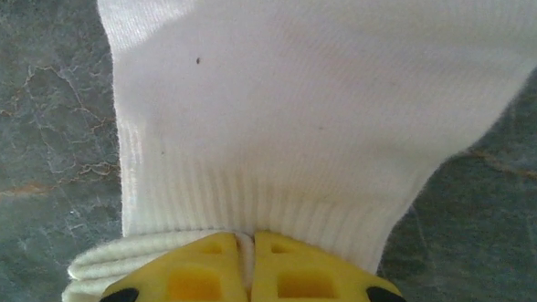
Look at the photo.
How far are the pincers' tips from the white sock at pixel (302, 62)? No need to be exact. roughly 5 centimetres
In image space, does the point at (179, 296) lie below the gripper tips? yes
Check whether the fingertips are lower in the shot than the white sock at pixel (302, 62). yes
